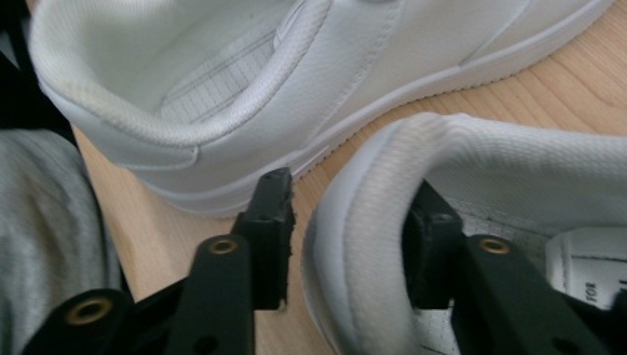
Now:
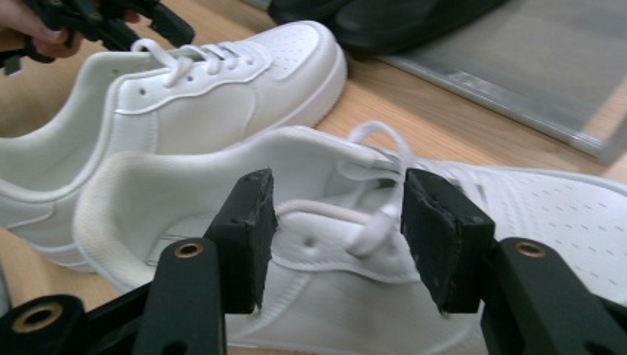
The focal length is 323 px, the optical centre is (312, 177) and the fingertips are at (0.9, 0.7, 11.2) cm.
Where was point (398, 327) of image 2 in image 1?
out of view
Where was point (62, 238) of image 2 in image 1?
[196, 186]
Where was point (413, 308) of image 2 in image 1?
out of view
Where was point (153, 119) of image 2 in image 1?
[395, 13]
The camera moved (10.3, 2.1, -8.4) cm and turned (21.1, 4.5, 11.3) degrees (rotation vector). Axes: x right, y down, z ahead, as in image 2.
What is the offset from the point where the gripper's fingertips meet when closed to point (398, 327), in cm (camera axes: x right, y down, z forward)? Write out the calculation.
Same point in image 1: out of view, so can't triangulate
Depth ≈ 13.1 cm
Right of the camera = (x - centre x) * depth / focal length = (398 - 312) * 13.1 / 323 = 3.5 cm
Down from the camera = (y - centre y) * depth / focal length = (327 - 177) * 13.1 / 323 = 6.1 cm
From the fingertips = (right, down, depth) - fingertips = (3.5, 6.1, 13.1) - (0.9, 0.7, 11.2) = (2.6, 5.4, 1.9) cm
Would closing now pinch that exact spot? no
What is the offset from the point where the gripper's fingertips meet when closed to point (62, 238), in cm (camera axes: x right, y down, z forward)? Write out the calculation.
Same point in image 1: (196, 186)
Lens distortion: small
Without the rotation = (196, 186) rotated by (-21.1, -4.5, -11.3) degrees = (170, 344)
Shift in x = 170 - 62 = 108 px
Pixels from centre = 170 - 312 = -142 px
Depth = (focal length * move right - pixels from centre * move ahead) / shift = (323 * 10.3 - (-142) * (-8.4)) / 108 = (3326.9 - 1192.8) / 108 = 2134.1 / 108 = 19.8 cm
Right of the camera ≈ -15.5 cm
Down from the camera ≈ 3.8 cm
From the fingertips = (right, down, depth) - fingertips = (-15.5, 3.8, 19.8) - (0.9, 0.7, 11.2) = (-16.4, 3.1, 8.6) cm
Would closing now pinch that exact spot? no
